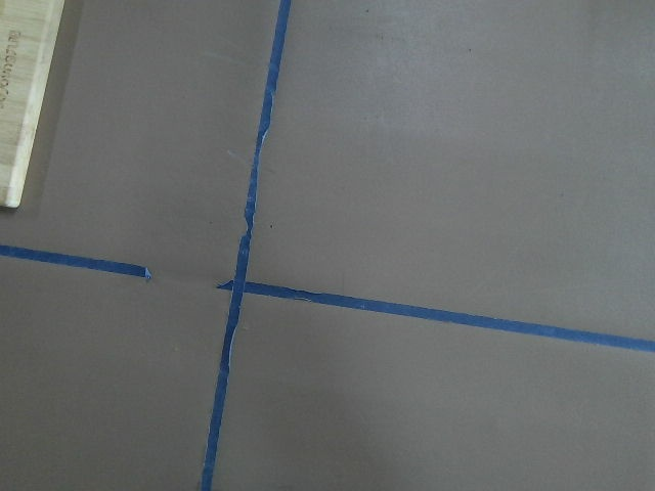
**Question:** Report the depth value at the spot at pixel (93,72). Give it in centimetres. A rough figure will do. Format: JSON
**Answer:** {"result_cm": 43}

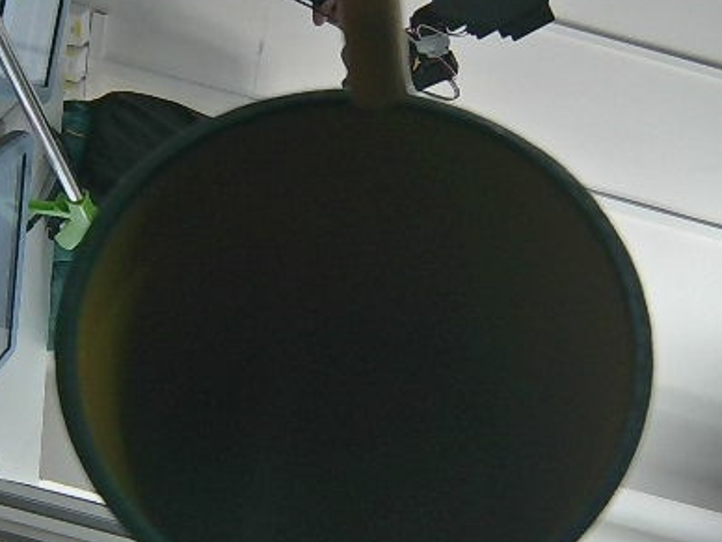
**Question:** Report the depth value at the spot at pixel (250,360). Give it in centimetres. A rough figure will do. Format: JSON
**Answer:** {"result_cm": 16}

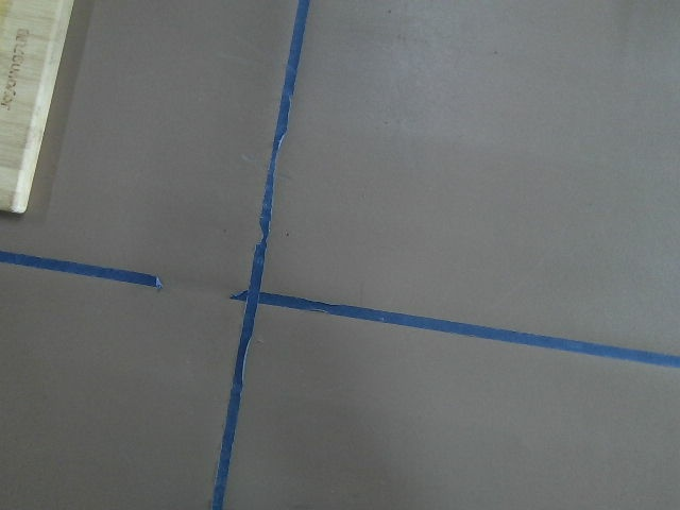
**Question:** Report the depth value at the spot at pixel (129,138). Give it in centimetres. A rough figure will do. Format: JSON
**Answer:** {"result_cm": 43}

